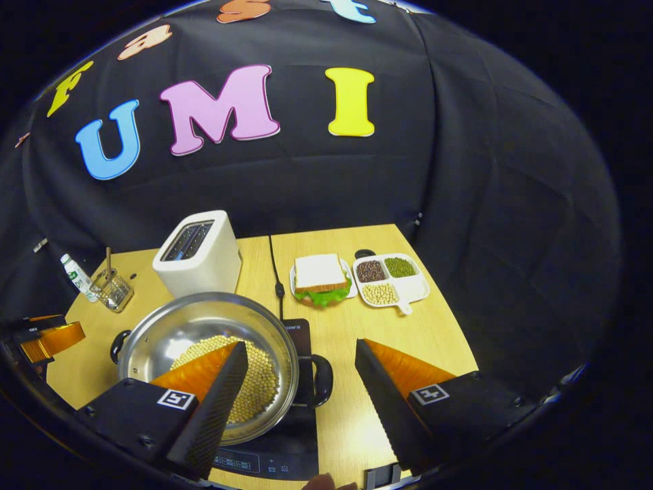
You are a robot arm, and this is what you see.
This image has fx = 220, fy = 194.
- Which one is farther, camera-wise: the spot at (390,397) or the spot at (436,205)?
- The spot at (436,205)
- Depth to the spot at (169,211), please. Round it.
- ~0.68 meters
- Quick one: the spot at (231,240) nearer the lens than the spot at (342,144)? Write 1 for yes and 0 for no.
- 1
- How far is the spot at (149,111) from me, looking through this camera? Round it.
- ~0.42 meters
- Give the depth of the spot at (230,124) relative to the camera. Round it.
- ~0.55 meters
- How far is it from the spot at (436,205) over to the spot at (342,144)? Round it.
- ~0.52 meters
